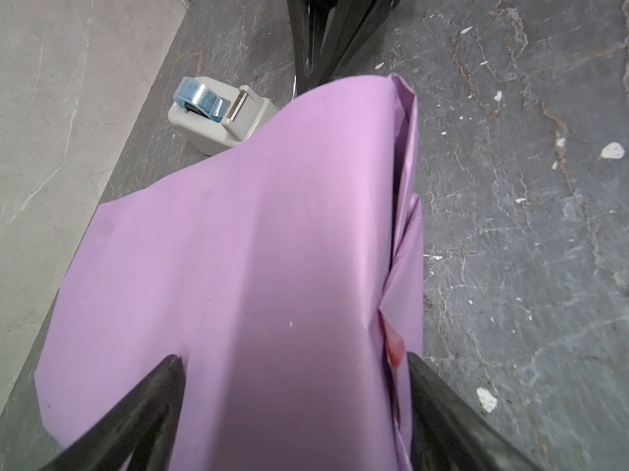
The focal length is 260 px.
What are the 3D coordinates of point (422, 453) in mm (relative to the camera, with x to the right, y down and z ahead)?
(30, 57, 80)

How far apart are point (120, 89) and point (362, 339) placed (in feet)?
1.966

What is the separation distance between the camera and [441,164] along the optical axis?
15.7 centimetres

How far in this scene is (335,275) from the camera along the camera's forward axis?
0.074 metres

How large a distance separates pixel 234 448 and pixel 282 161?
8.6cm

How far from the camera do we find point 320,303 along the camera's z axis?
0.244 feet

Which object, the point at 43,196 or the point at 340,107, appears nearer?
the point at 340,107

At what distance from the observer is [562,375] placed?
0.360 feet

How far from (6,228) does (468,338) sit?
0.538 m

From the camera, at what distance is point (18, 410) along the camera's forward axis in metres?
0.293

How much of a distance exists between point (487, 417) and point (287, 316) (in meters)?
0.096

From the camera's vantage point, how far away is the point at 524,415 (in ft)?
0.362

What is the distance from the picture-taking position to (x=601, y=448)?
0.329 ft

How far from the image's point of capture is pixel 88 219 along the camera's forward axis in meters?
0.410

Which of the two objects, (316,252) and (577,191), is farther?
(577,191)

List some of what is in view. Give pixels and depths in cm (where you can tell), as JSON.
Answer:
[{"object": "grey-white tape dispenser", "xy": [217, 118]}, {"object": "paper", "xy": [261, 244], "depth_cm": 9.1}]

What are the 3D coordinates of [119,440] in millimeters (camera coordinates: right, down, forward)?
(-45, 44, 59)

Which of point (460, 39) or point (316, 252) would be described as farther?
point (460, 39)
